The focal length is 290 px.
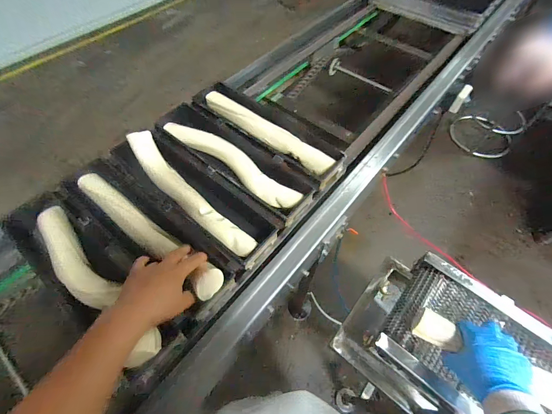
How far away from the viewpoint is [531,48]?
168.6 cm

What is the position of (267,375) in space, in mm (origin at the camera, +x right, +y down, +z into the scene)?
(-34, 684, 1161)

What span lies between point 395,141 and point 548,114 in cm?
176.0

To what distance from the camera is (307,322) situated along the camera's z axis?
125.5 cm

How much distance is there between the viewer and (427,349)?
48.8 centimetres

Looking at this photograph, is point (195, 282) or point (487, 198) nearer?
point (195, 282)

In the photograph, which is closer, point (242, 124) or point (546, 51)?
point (242, 124)

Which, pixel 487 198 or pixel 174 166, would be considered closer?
pixel 174 166

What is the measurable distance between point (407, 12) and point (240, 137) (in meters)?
0.856

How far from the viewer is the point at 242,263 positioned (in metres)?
0.480

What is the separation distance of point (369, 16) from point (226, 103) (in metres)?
0.742

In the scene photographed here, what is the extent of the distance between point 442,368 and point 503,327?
16.2 cm

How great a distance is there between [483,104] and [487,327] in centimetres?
201.5

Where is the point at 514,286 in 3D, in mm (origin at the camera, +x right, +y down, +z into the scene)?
(1219, 404, 1463)

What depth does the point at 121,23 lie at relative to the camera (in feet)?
7.411

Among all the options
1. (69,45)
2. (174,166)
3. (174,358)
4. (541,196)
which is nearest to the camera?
(174,358)

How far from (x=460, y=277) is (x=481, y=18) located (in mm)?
921

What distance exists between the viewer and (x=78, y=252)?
50.1 centimetres

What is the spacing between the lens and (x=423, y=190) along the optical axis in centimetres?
168.1

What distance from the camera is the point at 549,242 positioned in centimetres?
141.4

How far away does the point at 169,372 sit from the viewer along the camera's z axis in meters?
0.419

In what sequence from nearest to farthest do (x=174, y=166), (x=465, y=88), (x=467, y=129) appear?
(x=174, y=166) → (x=465, y=88) → (x=467, y=129)

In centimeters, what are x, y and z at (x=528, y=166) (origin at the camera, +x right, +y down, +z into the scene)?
(138.6, -22.2, 157.4)
